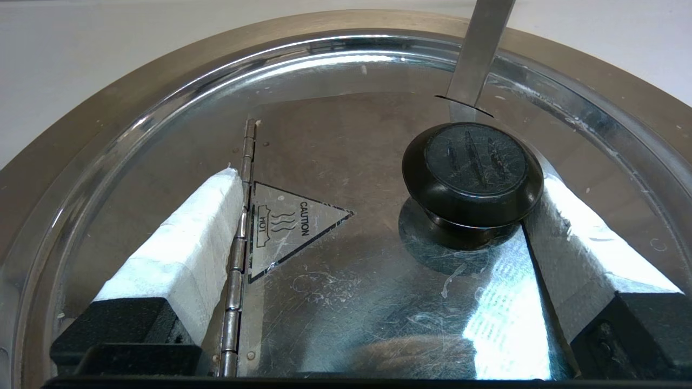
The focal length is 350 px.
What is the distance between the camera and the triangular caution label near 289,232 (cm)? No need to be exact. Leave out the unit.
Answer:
13
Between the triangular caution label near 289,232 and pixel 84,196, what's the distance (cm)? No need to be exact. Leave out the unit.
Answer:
8
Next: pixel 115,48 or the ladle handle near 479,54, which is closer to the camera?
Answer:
ladle handle near 479,54
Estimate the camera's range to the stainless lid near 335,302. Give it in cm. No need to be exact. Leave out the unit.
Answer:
12
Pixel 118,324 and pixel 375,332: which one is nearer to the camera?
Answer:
pixel 118,324
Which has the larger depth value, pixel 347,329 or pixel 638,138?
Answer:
pixel 638,138
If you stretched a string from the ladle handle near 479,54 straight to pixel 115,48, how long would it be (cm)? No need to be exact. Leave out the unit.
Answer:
21
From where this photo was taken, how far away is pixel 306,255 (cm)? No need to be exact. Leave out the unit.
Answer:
13
